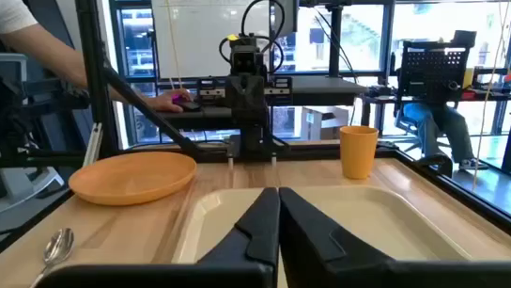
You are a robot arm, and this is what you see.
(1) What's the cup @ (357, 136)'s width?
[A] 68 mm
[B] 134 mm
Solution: A
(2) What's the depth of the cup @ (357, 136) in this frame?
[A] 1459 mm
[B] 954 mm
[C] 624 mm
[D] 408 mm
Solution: C
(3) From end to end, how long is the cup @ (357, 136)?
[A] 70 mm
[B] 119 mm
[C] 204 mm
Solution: B
